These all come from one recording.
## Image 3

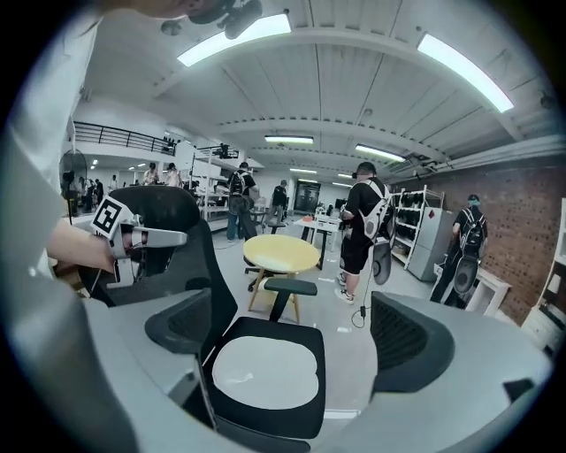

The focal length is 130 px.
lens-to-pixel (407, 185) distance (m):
3.49
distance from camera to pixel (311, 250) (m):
1.08
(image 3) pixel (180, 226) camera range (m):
0.42
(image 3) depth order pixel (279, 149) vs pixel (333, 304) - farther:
pixel (279, 149)
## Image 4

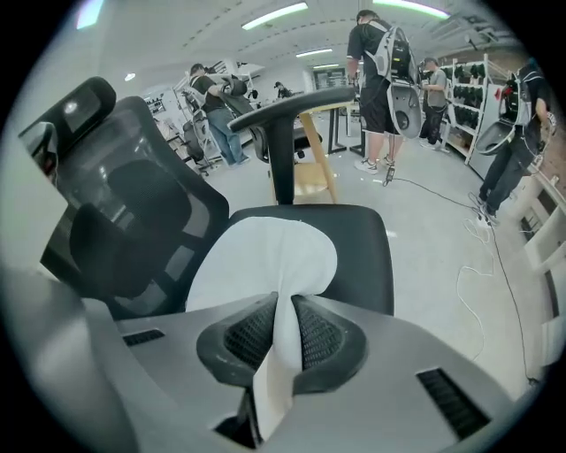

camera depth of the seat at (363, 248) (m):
0.23
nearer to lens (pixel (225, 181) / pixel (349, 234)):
pixel (349, 234)
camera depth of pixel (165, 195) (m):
0.27
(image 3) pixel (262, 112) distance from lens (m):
2.31
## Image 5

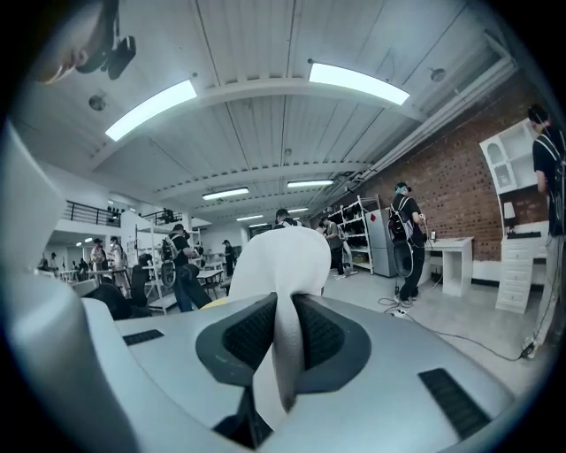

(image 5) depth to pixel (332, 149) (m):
2.50
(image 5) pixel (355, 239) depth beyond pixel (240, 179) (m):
0.70
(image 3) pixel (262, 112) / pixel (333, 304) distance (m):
3.67
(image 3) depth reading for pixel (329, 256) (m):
2.84
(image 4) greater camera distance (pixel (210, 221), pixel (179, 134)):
pixel (179, 134)
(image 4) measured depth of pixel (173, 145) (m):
2.33
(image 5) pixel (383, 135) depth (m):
2.01
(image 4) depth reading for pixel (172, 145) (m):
2.31
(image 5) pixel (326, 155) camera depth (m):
2.71
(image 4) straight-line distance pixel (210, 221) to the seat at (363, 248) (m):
0.43
